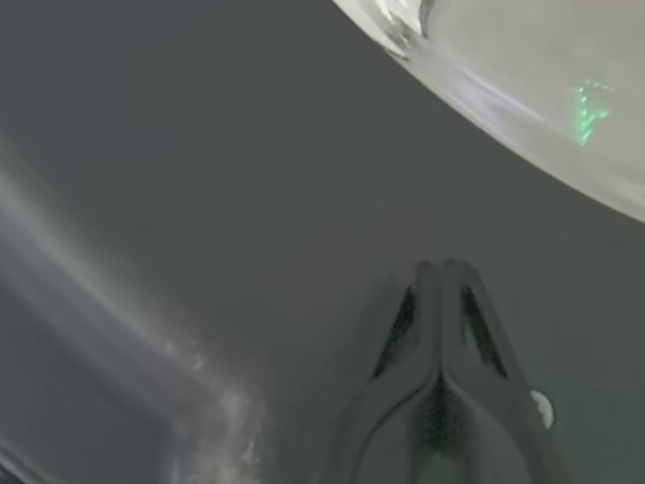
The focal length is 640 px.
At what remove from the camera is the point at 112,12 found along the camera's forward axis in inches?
4.31

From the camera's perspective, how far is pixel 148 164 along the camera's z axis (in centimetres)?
10.3

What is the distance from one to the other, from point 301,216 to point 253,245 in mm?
10

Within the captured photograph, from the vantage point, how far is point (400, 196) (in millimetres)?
116

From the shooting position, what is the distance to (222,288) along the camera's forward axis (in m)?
0.10

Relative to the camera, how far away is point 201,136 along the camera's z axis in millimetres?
107

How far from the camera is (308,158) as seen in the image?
0.11 m

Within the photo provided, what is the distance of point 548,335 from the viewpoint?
0.12 meters

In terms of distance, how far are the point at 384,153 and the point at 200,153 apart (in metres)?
0.03

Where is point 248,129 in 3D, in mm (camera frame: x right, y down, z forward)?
(-12, -19, 110)

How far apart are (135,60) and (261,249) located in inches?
1.47

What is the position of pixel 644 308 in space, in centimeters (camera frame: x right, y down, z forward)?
(6.4, 1.4, 12.0)

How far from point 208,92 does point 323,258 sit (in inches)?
1.34

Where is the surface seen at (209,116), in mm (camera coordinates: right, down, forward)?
(-19, -21, 109)

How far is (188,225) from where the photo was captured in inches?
3.97

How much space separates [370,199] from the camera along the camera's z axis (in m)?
0.11
